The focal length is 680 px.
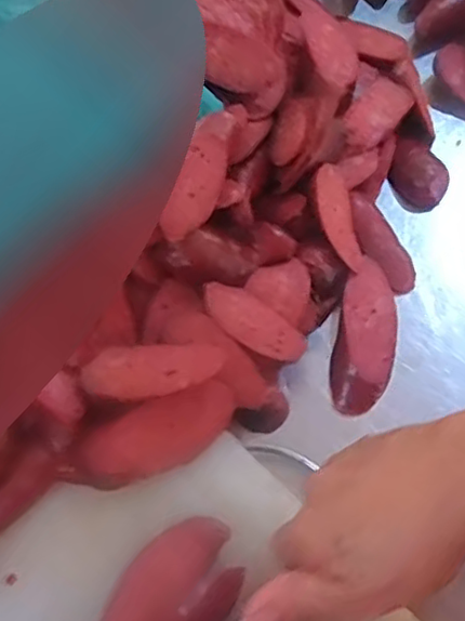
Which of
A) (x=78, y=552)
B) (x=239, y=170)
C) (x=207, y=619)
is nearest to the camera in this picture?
(x=207, y=619)

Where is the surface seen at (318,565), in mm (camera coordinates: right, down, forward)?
(39, 113, 312)

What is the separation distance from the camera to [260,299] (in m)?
0.432

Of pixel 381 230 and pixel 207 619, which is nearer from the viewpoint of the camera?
pixel 207 619

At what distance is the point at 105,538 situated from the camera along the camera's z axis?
15.54 inches

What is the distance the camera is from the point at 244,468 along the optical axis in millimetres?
404

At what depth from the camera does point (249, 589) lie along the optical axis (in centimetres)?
35.6

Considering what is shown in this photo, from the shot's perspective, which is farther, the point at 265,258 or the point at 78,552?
the point at 265,258

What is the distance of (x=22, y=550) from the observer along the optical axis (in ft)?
1.308

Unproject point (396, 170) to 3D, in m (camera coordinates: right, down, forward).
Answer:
(0.127, -0.109, 0.516)

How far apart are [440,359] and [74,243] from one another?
0.243 m

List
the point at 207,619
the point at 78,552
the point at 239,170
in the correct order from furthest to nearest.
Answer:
1. the point at 239,170
2. the point at 78,552
3. the point at 207,619

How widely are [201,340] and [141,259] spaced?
62 mm

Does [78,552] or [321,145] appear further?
[321,145]

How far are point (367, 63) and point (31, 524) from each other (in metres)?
0.417

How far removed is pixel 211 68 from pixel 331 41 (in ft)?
0.390

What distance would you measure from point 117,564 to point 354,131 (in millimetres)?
321

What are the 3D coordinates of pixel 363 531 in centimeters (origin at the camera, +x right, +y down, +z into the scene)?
(5.6, 9.4, 29.6)

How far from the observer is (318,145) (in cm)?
45.4

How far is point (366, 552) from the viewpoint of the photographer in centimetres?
29.5

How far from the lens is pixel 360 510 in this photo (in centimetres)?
30.2

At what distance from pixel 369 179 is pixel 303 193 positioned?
68 millimetres

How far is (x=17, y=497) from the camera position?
1.324ft
